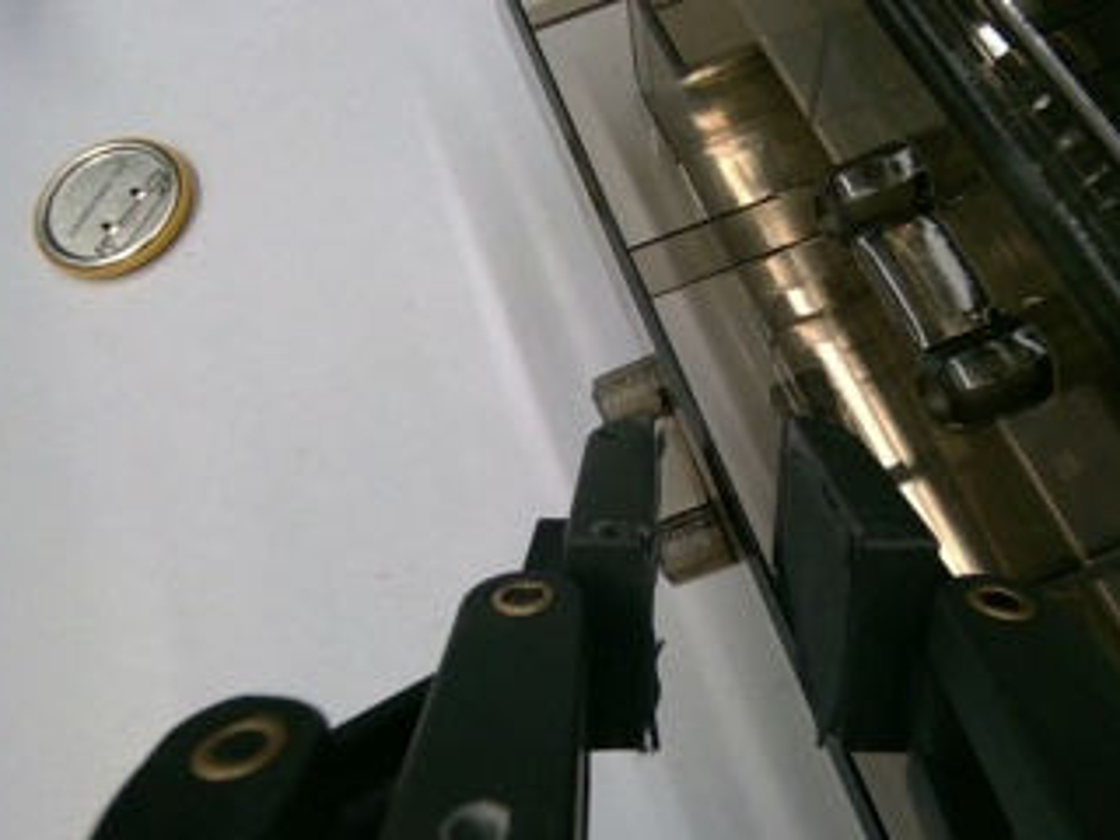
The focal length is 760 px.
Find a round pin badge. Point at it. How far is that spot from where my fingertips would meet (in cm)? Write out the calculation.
Where the fingertips would meet: at (700, 464), depth ≈ 11.2 cm
Round pin badge: at (124, 190), depth ≈ 21.2 cm
Ahead = object depth - fingertip depth = 21.2 - 11.2 = 10.0 cm
Right of the fingertips ≈ -15.3 cm
Down from the fingertips ≈ -7.1 cm
Total distance = sqrt(ahead^2 + right^2 + down^2) = sqrt(10.0^2 + (-15.3)^2 + (-7.1)^2) = 19.6 cm
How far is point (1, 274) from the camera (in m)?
0.211
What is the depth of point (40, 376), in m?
0.198
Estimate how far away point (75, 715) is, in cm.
16.6
